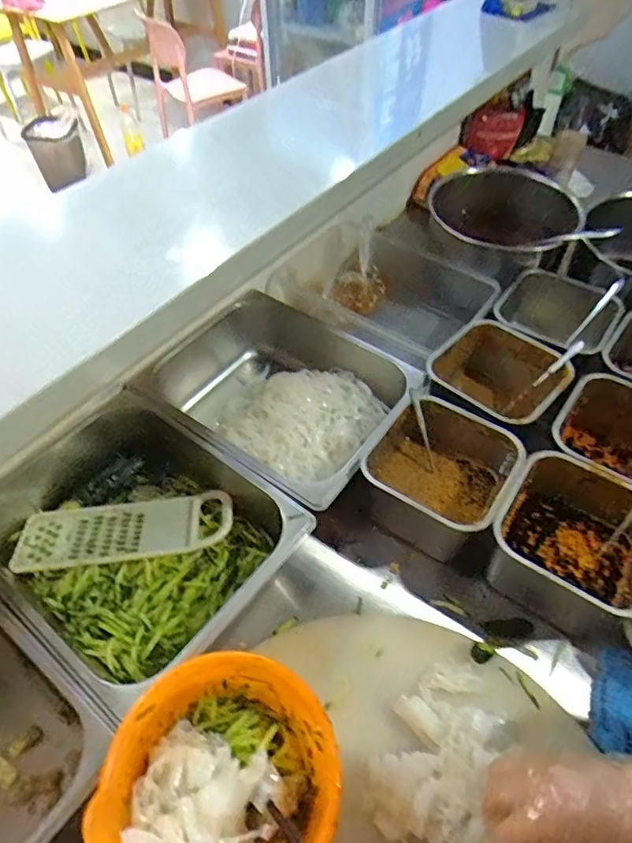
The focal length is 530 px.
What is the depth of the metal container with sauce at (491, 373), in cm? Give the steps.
Opposite edges: (448, 341), (553, 402)
Actual size: about 17.0 cm
Apparent size = sqrt((553 - 448)^2 + (402 - 341)^2) = 121 px
Depth = focal length * actual size / apparent size = 530 * 17.0 / 121 = 74.5 cm
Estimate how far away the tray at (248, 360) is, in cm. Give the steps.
Opposite edges: (165, 355), (355, 474)
Actual size: about 31.6 cm
Apparent size = sqrt((355 - 165)^2 + (474 - 355)^2) = 224 px
Depth = focal length * actual size / apparent size = 530 * 31.6 / 224 = 74.8 cm
